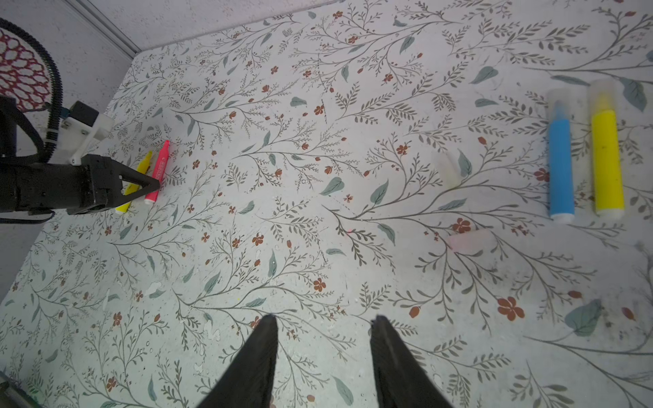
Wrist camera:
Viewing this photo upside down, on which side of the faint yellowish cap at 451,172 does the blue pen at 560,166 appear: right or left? left
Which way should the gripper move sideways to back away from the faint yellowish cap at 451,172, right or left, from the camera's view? left
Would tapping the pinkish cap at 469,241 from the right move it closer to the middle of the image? yes
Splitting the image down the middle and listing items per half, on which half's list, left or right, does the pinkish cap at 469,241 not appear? left
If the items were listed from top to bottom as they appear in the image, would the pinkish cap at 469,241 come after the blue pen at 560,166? yes
